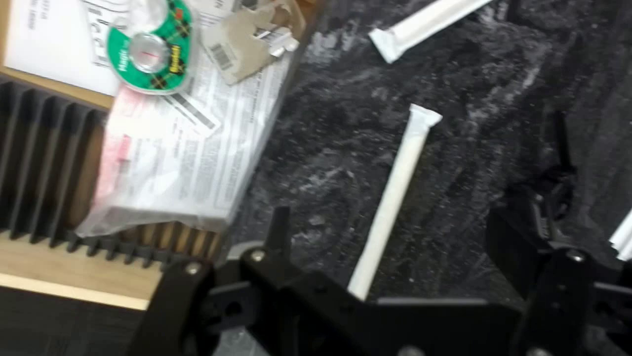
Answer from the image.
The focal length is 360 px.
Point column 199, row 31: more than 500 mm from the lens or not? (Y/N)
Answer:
N
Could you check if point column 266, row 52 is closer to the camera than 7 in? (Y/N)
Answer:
N
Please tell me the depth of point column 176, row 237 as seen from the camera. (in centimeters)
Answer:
about 41.0 cm
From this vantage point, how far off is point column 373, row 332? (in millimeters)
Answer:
about 75 mm
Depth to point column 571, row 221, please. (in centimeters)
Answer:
about 34.5 cm
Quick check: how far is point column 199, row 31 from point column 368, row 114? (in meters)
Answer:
about 0.196 m
